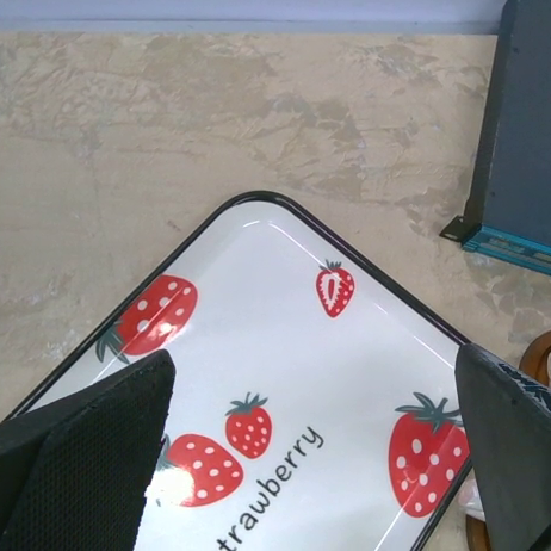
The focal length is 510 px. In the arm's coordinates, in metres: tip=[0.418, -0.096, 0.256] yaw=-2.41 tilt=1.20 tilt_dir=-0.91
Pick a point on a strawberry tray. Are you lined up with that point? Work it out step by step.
Strawberry tray: pixel (314, 454)
Going straight down, the gripper lands at: (273, 421)
Error right in the image ≈ 0.030 m
Error up in the image ≈ -0.022 m
Image right, in the arm's axes = (cos(yaw), sin(yaw)) = (cos(-2.41), sin(-2.41)) = (-0.744, -0.668)
Image up, in the arm's axes = (-sin(yaw), cos(yaw)) = (0.668, -0.744)
Move = error right · image right + error up · image up = 0.030 · (-0.744, -0.668) + (-0.022) · (0.668, -0.744) = (-0.037, -0.004) m
Goal = tip + move = (0.418, -0.096) + (-0.037, -0.004) = (0.381, -0.100) m
Length of the move = √((-0.037)² + (-0.004)²) = 0.037 m
Lined up (within 0.02 m)? 0.037 ≥ 0.02, so no
